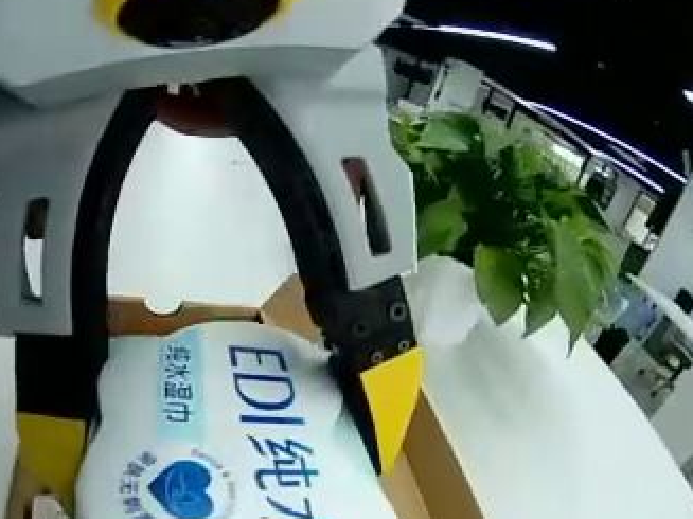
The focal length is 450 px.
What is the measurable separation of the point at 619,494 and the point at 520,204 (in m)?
0.40

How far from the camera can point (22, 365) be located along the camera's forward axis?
0.09 metres

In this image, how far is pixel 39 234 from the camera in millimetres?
90

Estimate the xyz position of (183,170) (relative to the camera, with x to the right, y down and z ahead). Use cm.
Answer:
(-33.8, -20.6, 91.6)

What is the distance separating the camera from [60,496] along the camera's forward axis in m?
0.09

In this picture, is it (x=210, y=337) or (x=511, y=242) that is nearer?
(x=210, y=337)

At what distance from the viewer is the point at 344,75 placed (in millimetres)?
101

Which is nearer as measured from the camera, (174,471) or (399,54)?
(174,471)

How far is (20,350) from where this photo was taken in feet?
0.28

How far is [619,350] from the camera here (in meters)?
3.24

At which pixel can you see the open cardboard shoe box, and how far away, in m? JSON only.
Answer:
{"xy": [454, 511], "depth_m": 0.300}

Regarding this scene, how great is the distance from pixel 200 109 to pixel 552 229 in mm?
431

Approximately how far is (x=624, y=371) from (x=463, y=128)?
12.561ft

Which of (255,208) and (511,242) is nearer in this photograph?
(511,242)

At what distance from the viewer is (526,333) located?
552 mm

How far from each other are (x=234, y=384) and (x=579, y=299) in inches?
18.32

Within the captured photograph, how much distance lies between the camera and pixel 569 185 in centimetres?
48.9

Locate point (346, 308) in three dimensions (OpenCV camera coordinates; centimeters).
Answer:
(0.0, 1.2, 11.4)
